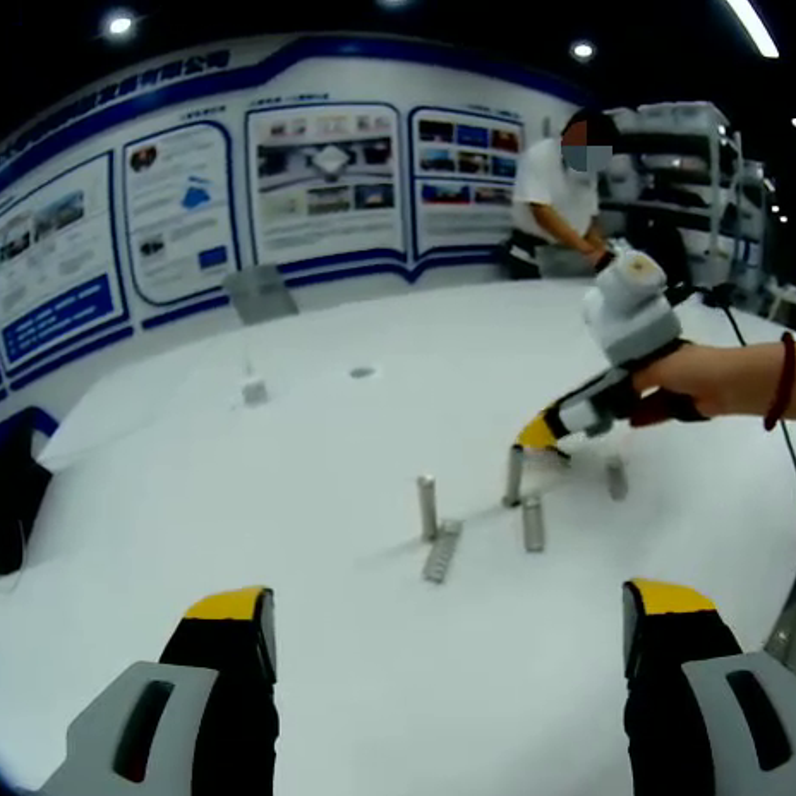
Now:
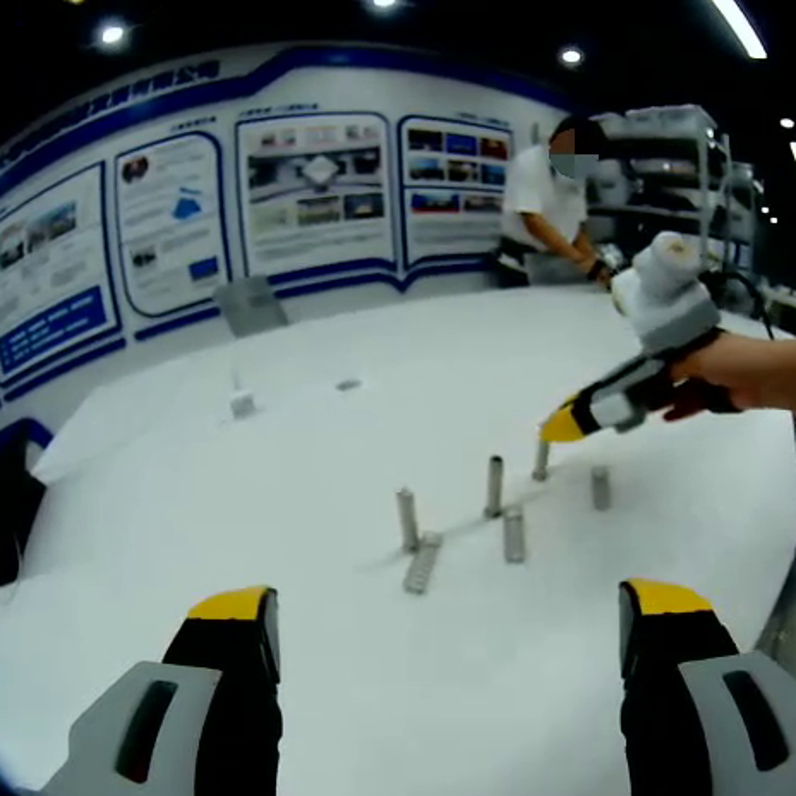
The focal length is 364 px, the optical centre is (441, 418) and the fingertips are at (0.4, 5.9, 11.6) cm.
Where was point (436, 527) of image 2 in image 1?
[455, 515]
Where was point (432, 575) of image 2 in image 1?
[451, 564]
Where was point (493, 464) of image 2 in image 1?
[513, 452]
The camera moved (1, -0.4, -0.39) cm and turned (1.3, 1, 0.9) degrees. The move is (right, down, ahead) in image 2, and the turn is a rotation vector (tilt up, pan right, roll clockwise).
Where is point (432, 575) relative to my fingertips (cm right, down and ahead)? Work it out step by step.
Same point in image 1: (451, 564)
Lens distortion: too large to triangulate
Depth by eye: about 25.3 cm
Right of the camera: about -0.7 cm
Down from the camera: about 11.7 cm
Offset = (right, down, depth) - fingertips = (-0.7, 11.7, 25.3) - (0.4, 5.9, 11.6) = (-1.1, 5.8, 13.7) cm
Between the fingers? no
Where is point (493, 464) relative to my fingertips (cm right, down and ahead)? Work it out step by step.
Same point in image 1: (513, 452)
Lens distortion: small
Without the rotation = (513, 452) rotated by (-1.3, -1, -0.9) degrees = (507, 459)
Parallax in x = 507 - 493 = 14 px
Pixels from centre = 507 - 441 = 66 px
Depth = (focal length * move right - pixels from centre * move ahead) / parallax = (364 * 1 - 66 * (-0.39)) / 14 = (364 - (-25.74)) / 14 = 389.74 / 14 = 27.8 cm
Right of the camera = (x - centre x) * depth / focal length = (493 - 441) * 27.8 / 364 = 4.0 cm
Down from the camera = (y - centre y) * depth / focal length = (464 - 418) * 27.8 / 364 = 3.5 cm
Offset = (right, down, depth) - fingertips = (4.0, 3.5, 27.8) - (0.4, 5.9, 11.6) = (3.6, -2.4, 16.2) cm
Between the fingers? no
